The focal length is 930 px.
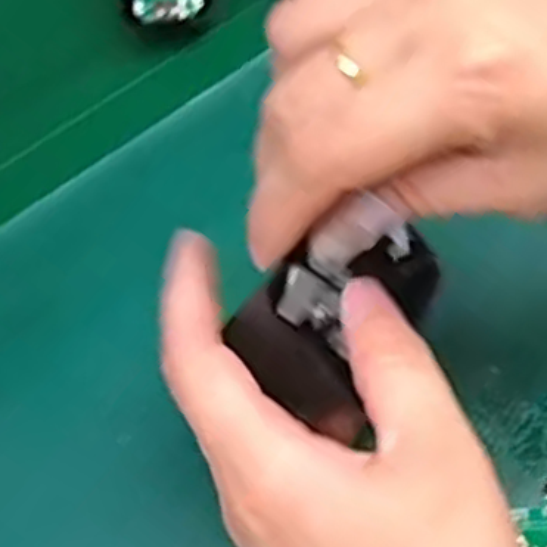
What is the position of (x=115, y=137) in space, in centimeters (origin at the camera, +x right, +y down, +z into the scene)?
(-6.5, -5.6, 38.8)

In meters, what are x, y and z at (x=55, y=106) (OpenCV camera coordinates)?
(-0.098, -0.075, 0.425)

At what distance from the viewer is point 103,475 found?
317 millimetres

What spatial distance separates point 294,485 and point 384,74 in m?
0.092

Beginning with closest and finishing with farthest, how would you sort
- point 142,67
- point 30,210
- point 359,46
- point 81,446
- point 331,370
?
point 359,46 → point 331,370 → point 81,446 → point 30,210 → point 142,67

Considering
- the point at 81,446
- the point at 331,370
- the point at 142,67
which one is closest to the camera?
the point at 331,370

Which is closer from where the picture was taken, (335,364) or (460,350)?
(335,364)

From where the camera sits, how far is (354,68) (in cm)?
20.3

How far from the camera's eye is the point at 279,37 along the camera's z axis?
223 millimetres

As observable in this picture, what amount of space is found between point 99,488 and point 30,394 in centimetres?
4.3

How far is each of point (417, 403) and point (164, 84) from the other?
9.04 inches

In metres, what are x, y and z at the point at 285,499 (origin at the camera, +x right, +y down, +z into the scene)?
(0.003, 0.050, 0.205)

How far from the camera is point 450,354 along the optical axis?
32.8cm

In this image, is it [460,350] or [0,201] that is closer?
[460,350]

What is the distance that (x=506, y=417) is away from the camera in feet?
1.036

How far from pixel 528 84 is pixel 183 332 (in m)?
0.102

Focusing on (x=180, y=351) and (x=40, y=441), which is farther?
(x=40, y=441)

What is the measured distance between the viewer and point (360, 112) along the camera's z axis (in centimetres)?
19.6

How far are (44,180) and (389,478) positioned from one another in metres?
0.223

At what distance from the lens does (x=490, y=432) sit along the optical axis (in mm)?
314

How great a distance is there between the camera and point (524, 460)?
1.005 ft

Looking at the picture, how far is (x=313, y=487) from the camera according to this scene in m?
0.203

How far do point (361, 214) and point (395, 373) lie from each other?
0.134ft
